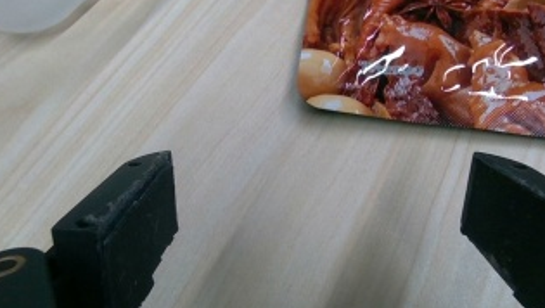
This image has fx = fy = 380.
- What distance is pixel [312, 232] from the camera at?
- around 5.0 inches
- Judging from the image, how far is pixel [244, 6] from pixel [312, 232]?
- around 4.4 inches
- Determine whether pixel [244, 6] is positioned at a distance of less than 4.1 inches from the camera. Write 1 for yes and 0 for no.
- 0
- Work out how far pixel [236, 127] is from the camera's viewpoint.
- around 5.7 inches
